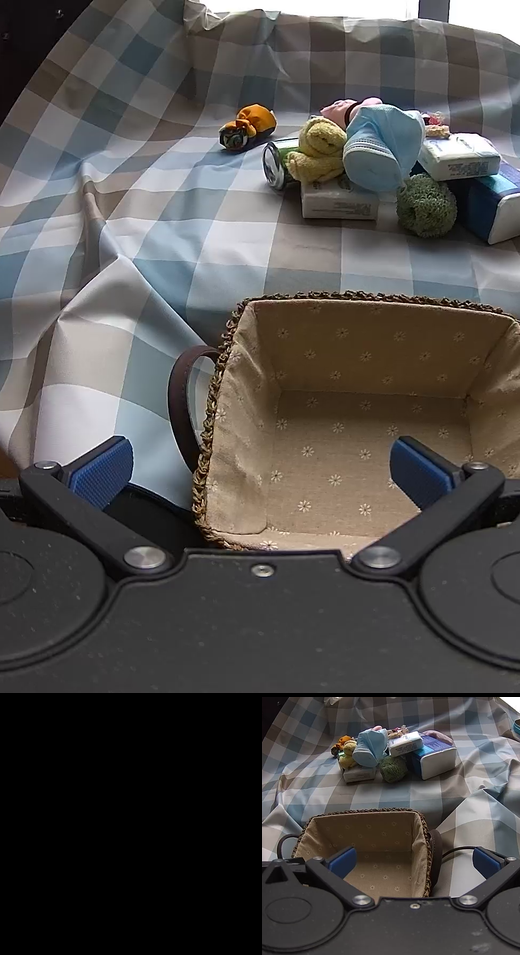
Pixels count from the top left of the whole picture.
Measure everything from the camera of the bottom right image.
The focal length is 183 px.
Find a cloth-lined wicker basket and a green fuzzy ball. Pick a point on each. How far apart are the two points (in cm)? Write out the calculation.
Cloth-lined wicker basket: at (365, 813), depth ≈ 32.2 cm
Green fuzzy ball: at (393, 768), depth ≈ 38.2 cm
Offset across the image ≈ 10.2 cm
Depth offset = 38.2 - 32.2 = 6.0 cm
Total distance = sqrt(offset across the image^2 + depth offset^2) = sqrt(10.2^2 + 6.0^2) = 11.8 cm
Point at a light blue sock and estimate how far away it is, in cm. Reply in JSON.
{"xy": [370, 748], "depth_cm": 38.5}
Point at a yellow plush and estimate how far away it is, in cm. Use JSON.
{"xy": [348, 753], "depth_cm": 40.9}
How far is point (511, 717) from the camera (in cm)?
61.9
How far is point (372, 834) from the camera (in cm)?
34.4
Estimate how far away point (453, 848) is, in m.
0.265
